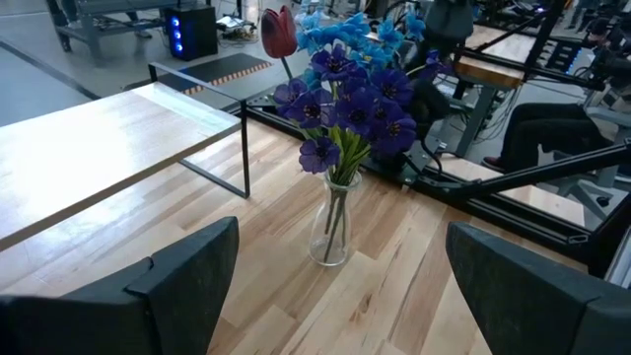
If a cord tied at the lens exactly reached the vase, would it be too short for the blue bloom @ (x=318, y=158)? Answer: no
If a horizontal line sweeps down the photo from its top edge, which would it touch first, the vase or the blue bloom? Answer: the blue bloom
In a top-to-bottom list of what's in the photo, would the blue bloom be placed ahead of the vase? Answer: yes
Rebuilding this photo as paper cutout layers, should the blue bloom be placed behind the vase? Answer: no
